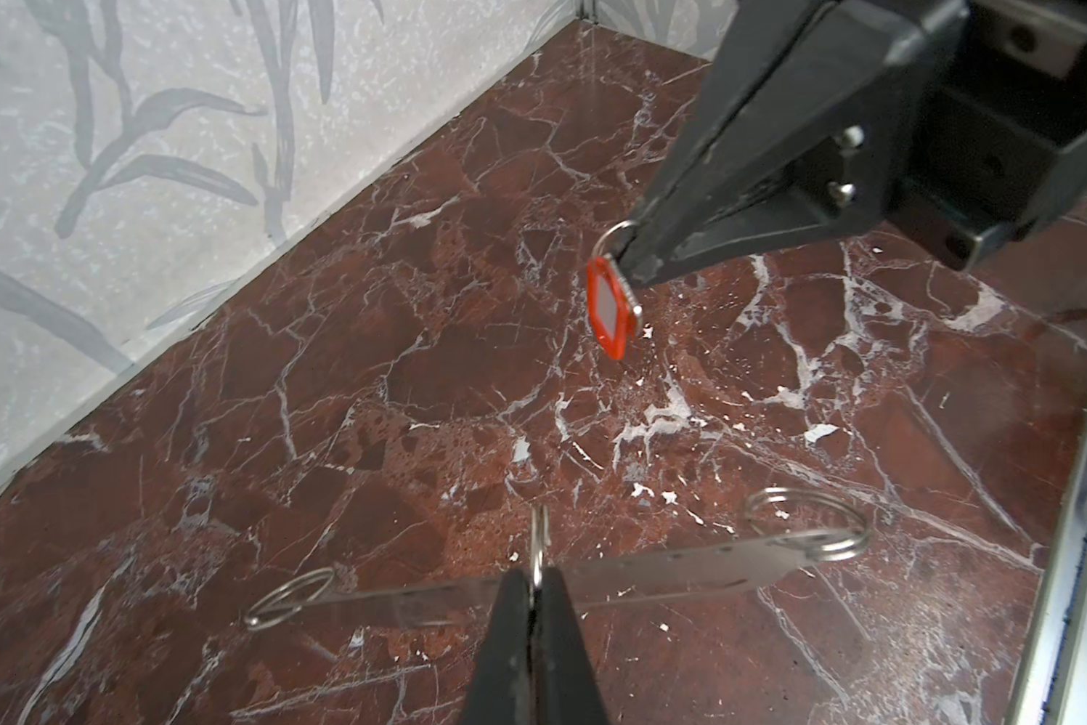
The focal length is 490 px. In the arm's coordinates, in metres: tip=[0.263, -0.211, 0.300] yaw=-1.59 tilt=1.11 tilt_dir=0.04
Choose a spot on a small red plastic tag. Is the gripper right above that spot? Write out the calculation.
Small red plastic tag: pixel (608, 305)
Going straight down, the gripper lands at: (587, 675)
Gap right in the image ~ 0.023 m
Gap up in the image ~ 0.077 m
Image right, in the arm's axes = (cos(yaw), sin(yaw)) = (cos(-1.59), sin(-1.59)) = (-0.019, -1.000)
Image up, in the arm's axes = (-sin(yaw), cos(yaw)) = (1.000, -0.019)
Move = gap right * image right + gap up * image up = 0.023 * (-0.019, -1.000) + 0.077 * (1.000, -0.019) = (0.077, -0.024) m
New position = tip + move = (0.263, -0.211) + (0.077, -0.024) = (0.340, -0.235) m
Distance to move = sqrt(0.077**2 + (-0.024)**2) = 0.081 m
Lined up (within 0.02 m)? 0.081 >= 0.02, so no
